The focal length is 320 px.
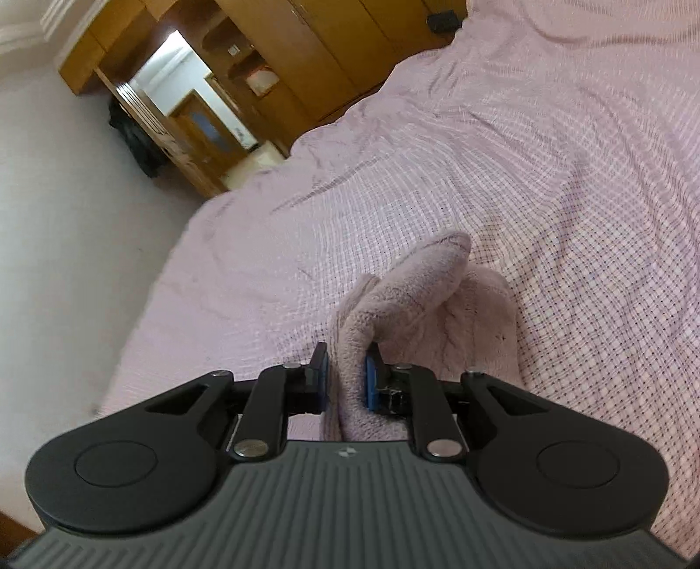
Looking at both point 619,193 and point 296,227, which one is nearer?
point 619,193

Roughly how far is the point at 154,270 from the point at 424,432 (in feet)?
8.777

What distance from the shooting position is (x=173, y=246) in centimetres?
254.2

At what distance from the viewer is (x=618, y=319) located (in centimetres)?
18.3

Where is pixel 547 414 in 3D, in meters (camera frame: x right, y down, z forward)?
(0.047, 0.033, 0.062)

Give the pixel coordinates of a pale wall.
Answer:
[66,219]

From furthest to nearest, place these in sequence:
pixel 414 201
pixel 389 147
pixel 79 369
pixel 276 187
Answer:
pixel 79 369, pixel 276 187, pixel 389 147, pixel 414 201

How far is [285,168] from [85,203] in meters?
1.872

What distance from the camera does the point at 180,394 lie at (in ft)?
0.250

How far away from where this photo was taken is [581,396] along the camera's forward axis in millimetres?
172

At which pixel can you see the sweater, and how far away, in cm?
[411,307], 14.8 cm

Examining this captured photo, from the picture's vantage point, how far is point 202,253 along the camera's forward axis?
0.985 metres

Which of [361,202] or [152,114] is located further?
[152,114]

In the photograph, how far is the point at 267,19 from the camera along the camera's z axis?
1.800 m

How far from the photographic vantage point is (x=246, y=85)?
2.380 metres

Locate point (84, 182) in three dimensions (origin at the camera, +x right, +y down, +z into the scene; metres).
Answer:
(-2.015, -0.712, 1.847)

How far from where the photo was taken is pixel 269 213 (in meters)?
0.843

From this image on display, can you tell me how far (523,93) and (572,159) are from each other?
0.766 feet

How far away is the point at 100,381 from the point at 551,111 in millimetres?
2269
